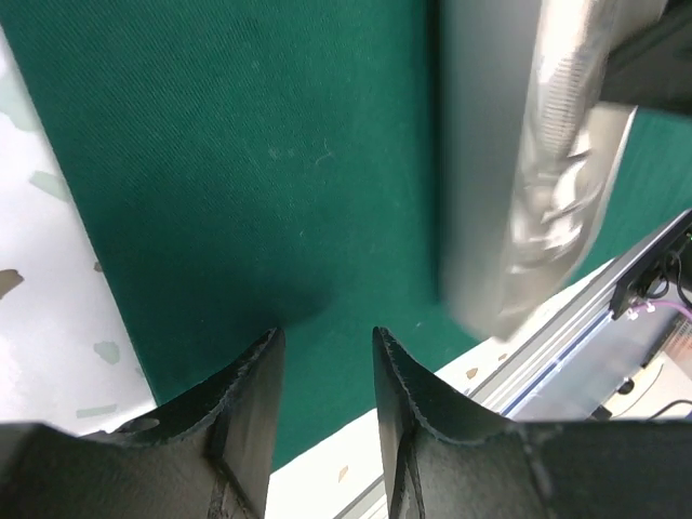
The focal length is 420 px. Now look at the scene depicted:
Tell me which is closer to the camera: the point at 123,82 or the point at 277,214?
the point at 123,82

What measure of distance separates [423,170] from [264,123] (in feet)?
0.217

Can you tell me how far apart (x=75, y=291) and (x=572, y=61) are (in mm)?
141

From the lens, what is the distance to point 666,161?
31.3 centimetres

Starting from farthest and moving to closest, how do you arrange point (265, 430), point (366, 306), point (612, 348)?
point (612, 348) > point (366, 306) > point (265, 430)

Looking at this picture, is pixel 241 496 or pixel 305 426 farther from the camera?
pixel 305 426

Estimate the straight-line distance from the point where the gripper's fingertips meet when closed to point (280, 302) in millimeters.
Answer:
20

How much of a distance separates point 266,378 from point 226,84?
0.074m

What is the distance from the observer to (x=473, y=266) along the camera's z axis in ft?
0.545

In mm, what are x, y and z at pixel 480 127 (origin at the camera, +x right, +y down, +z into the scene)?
(38, -41, 126)

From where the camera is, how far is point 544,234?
157mm

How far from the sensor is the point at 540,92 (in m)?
0.114

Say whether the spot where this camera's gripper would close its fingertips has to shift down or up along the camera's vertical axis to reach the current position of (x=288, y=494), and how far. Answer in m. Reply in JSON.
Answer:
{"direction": "down", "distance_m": 0.101}

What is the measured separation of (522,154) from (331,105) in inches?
2.32

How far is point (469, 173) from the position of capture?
13.9cm

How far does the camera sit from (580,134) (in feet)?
0.439

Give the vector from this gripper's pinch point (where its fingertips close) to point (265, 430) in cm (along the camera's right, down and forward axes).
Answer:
(-1.4, 1.8, -4.2)

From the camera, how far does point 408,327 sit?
0.678 feet

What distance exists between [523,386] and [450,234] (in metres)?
0.301

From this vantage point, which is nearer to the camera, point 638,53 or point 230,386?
point 230,386

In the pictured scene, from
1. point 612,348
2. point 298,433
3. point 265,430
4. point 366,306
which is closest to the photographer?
point 265,430

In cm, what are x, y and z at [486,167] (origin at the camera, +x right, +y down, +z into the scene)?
(4.2, -3.1, 13.4)

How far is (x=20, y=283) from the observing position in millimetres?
93

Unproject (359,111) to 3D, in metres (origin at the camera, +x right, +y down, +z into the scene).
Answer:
(0.002, -0.044, 0.122)

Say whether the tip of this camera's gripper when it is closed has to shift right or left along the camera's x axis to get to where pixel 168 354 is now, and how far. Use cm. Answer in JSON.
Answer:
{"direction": "left", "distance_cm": 4.8}

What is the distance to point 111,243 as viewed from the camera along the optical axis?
0.326ft

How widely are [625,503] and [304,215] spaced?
4.35 inches
